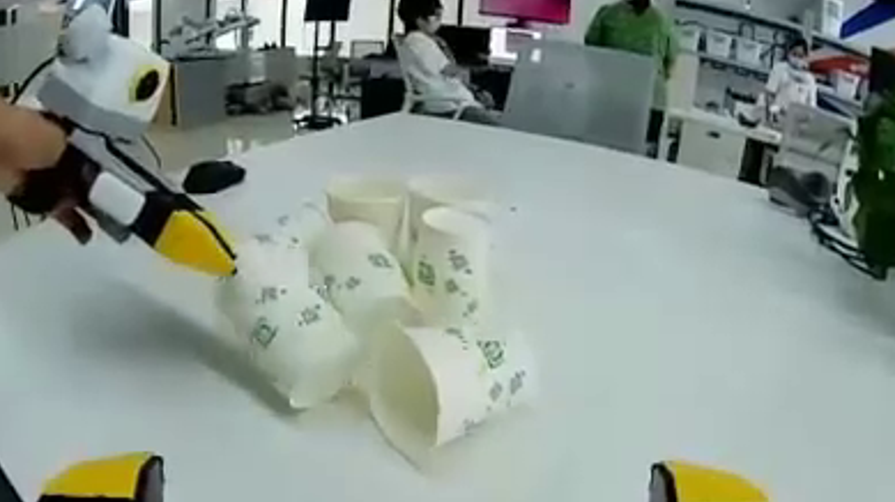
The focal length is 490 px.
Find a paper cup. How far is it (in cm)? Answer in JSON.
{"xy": [357, 199], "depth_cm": 40.6}
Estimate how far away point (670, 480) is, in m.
0.088
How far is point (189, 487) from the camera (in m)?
0.214
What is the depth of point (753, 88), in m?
3.810
